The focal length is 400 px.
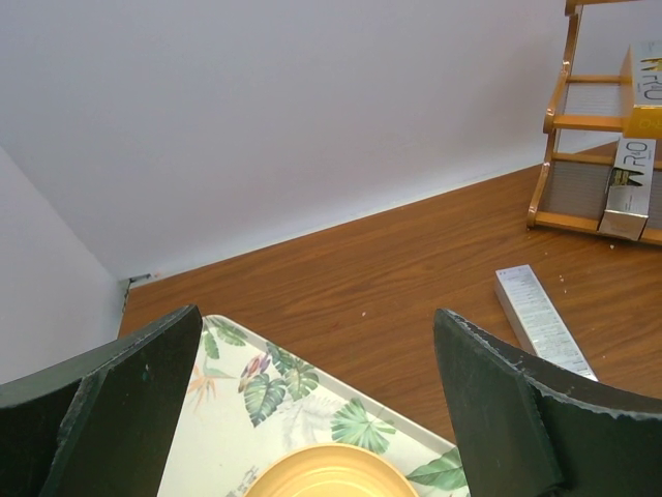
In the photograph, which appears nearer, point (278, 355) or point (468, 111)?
point (278, 355)

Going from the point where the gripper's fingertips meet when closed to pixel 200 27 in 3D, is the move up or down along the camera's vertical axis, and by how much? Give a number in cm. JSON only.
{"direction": "up", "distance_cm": 31.6}

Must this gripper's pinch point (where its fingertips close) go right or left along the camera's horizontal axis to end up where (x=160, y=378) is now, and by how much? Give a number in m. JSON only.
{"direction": "left", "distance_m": 0.042}

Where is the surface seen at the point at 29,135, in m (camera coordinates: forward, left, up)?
(0.563, 0.435, 0.165)

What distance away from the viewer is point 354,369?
508mm

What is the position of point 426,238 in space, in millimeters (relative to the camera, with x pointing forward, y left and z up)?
(648, -143, 21)

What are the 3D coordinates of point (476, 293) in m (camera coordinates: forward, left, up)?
(0.550, -0.190, -0.057)

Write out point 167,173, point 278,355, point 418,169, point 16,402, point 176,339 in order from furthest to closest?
point 418,169
point 167,173
point 278,355
point 176,339
point 16,402

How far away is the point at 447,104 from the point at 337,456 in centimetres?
54.3

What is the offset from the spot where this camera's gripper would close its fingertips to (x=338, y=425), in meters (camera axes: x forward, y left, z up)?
(0.307, -0.009, -0.171)

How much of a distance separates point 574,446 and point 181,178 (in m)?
0.671

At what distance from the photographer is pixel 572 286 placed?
1.721 ft

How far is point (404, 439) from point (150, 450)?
375mm

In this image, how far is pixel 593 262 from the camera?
54.5 centimetres

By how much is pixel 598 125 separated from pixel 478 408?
52.8cm

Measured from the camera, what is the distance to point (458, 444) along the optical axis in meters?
0.119

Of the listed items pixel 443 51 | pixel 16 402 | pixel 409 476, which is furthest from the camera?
pixel 443 51

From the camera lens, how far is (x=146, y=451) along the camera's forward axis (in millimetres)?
106

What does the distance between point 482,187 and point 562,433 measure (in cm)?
69.3

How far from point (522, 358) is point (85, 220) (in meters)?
0.737

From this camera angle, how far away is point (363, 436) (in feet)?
1.446

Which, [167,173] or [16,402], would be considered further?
[167,173]

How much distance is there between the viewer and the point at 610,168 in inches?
23.72

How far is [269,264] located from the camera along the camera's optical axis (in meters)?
0.686

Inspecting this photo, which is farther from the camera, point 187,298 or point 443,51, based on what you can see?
point 187,298

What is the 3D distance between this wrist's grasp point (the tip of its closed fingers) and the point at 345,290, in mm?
460

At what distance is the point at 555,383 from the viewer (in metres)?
0.079
